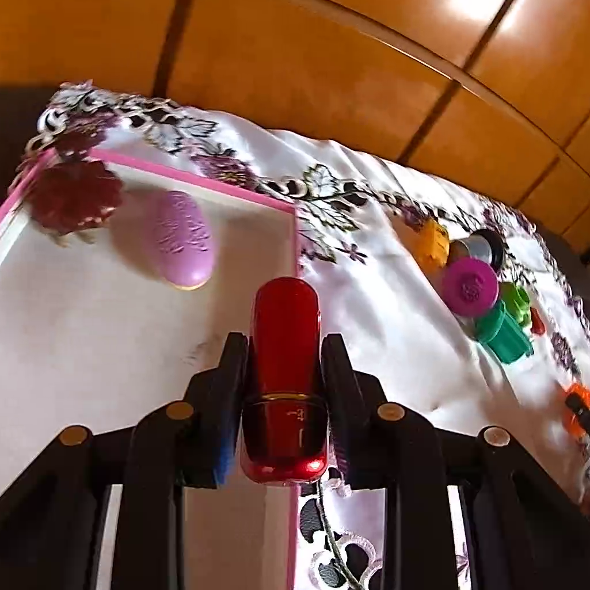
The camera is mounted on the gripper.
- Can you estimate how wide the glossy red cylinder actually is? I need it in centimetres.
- approx. 2 cm
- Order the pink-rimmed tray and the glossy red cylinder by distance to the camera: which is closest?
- the glossy red cylinder
